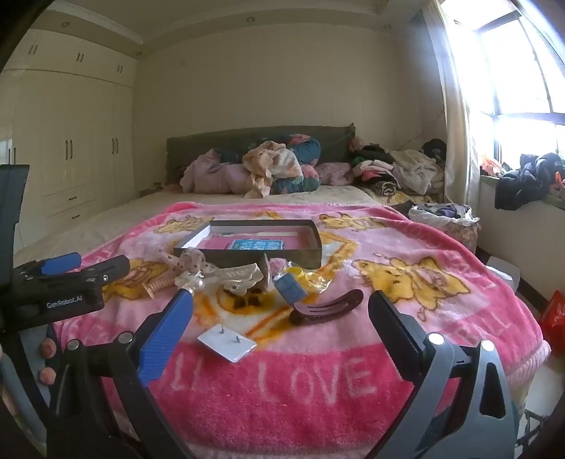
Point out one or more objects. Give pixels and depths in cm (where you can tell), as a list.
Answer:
- dark brown clip (327, 305): 28.7 cm
- earring card (226, 342): 21.9 cm
- small blue box (290, 288): 30.0 cm
- open dark box (314, 244)

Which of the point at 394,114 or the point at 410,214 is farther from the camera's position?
the point at 394,114

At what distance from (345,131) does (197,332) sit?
7.606 ft

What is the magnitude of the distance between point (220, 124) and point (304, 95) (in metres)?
1.036

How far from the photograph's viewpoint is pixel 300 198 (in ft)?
4.020

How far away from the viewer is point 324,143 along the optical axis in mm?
2071

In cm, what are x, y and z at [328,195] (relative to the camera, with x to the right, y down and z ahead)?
(29.5, -22.5, 130.9)

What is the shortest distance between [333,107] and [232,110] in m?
1.161

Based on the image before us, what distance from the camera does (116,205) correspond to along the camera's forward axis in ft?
7.338

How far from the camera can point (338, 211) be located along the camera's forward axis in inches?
31.05

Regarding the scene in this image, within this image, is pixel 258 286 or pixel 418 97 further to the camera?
pixel 418 97

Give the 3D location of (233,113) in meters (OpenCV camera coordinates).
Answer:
(-0.553, -1.382, 2.226)

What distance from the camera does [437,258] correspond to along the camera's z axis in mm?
382

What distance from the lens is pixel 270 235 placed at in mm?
591

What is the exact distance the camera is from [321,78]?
202.1cm

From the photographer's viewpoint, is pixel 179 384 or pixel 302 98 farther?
pixel 302 98

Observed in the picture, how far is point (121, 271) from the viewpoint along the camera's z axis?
0.141 m

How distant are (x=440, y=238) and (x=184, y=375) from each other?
1.937 ft
